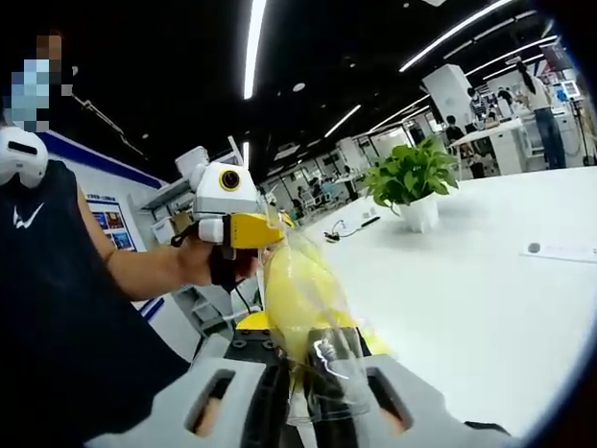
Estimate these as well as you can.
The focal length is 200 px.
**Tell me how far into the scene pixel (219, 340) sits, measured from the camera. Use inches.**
13.7in

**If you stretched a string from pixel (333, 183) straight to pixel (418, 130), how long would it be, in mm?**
3021mm

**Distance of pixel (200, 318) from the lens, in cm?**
216.9cm

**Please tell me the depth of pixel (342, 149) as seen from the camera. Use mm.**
5370mm

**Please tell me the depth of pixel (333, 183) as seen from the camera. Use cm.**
553.1cm

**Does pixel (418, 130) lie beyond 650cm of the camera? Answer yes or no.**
No

